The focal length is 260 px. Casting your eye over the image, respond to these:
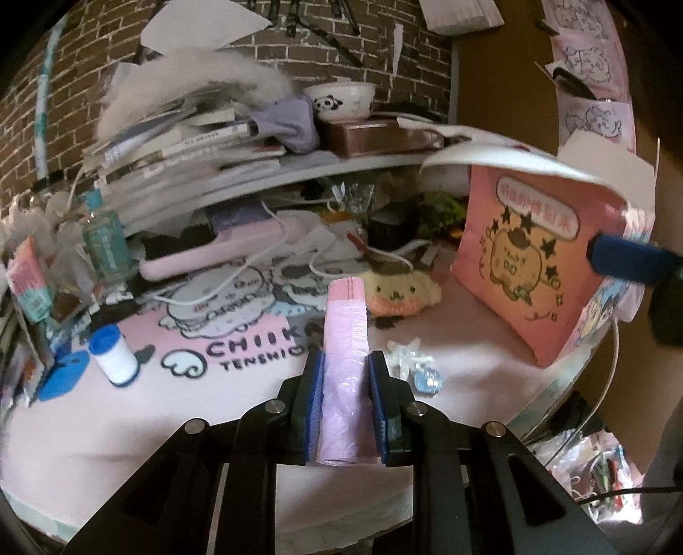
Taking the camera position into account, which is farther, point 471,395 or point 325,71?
point 325,71

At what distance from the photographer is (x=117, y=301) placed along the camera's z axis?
7.71 inches

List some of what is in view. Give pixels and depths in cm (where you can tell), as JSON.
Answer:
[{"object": "shelf", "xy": [341, 164], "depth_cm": 29.7}, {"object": "pink container", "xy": [529, 255], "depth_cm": 15.6}, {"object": "pink printed desk mat", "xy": [127, 427]}, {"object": "yellow plush", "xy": [401, 293], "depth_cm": 19.4}, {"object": "star clip", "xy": [412, 361], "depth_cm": 16.5}]

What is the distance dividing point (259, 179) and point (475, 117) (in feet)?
2.10

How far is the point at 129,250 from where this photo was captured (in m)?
0.24

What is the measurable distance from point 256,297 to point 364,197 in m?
0.20

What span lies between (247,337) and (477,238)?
0.21 m

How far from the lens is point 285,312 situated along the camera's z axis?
207mm

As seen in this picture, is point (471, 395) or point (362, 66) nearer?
point (471, 395)

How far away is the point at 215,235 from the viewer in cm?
25.0

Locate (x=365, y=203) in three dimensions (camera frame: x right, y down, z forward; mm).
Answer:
(33, -118, 337)

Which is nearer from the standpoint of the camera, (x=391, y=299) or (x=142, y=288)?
(x=391, y=299)

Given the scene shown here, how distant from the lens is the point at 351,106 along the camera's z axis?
0.30 metres

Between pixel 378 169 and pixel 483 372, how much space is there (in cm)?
33.9

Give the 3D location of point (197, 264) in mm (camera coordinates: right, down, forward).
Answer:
(-148, -28, 240)

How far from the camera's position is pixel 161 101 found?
0.26 metres

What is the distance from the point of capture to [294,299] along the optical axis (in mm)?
220

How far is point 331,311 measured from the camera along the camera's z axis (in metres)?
0.15
